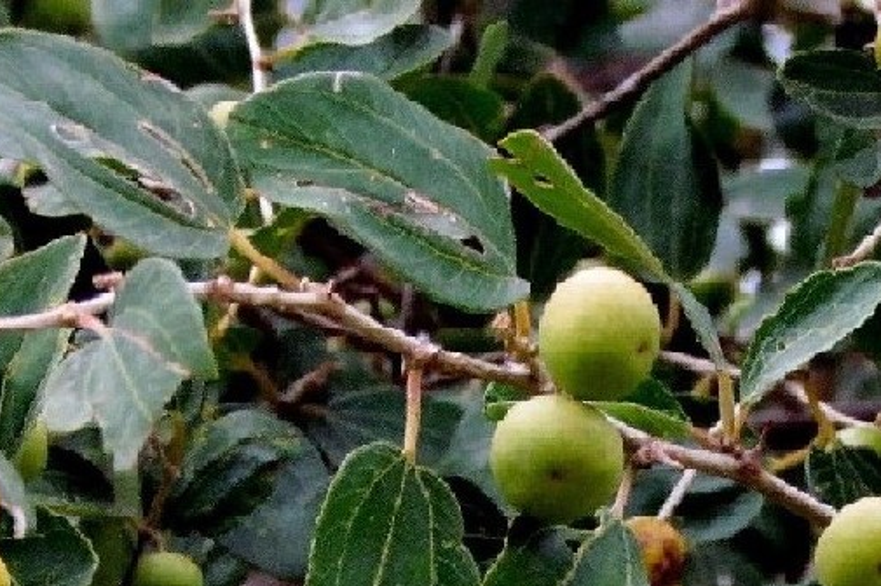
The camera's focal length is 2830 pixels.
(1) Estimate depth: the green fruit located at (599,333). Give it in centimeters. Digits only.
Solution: 39.1
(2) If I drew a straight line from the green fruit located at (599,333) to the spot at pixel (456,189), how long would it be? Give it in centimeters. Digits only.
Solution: 4.4
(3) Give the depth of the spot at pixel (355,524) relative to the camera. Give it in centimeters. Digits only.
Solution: 40.6
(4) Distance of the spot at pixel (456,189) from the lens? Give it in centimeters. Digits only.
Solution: 42.3
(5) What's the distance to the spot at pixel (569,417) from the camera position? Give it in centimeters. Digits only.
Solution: 39.8
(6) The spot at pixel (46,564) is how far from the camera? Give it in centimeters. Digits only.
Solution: 45.6
